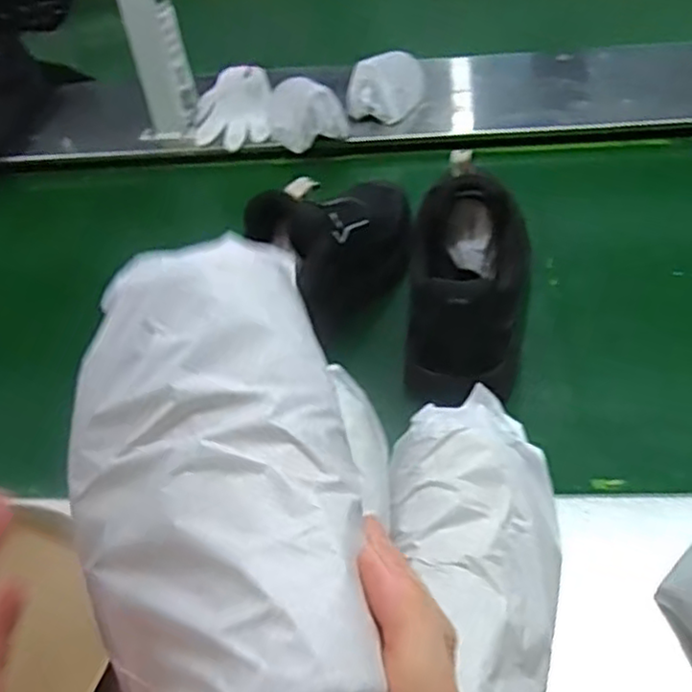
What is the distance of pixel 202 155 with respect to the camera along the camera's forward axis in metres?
0.950

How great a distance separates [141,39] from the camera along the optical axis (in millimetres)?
901

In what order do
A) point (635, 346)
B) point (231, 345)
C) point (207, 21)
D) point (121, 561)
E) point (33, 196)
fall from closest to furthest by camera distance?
1. point (121, 561)
2. point (231, 345)
3. point (635, 346)
4. point (33, 196)
5. point (207, 21)

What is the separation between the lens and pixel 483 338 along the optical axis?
0.562 metres

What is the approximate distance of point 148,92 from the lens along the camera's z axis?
94.7cm

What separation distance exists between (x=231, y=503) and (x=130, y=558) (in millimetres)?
37

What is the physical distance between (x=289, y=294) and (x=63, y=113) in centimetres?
101.3

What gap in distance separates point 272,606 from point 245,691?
0.064 ft

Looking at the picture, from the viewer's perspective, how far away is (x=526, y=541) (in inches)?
14.79

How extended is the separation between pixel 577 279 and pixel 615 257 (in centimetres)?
6.6

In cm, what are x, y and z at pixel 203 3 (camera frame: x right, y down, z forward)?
(-40.1, -96.7, 196.5)

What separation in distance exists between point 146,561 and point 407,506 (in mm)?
205

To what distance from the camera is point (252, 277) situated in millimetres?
259

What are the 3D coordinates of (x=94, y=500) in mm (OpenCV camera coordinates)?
(-81, 50, 224)

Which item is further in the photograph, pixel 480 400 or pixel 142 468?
pixel 480 400

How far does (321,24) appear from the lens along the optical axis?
2110mm

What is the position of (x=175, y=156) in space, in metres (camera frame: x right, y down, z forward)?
(-0.229, -0.255, 0.938)

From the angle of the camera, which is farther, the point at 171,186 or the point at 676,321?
the point at 171,186

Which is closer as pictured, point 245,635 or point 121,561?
point 245,635

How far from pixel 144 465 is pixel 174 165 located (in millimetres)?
775

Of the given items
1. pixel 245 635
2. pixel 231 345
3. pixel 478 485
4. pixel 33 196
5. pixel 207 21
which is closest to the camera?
pixel 245 635

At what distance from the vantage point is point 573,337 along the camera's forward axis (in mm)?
677

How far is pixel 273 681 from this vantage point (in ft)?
0.518
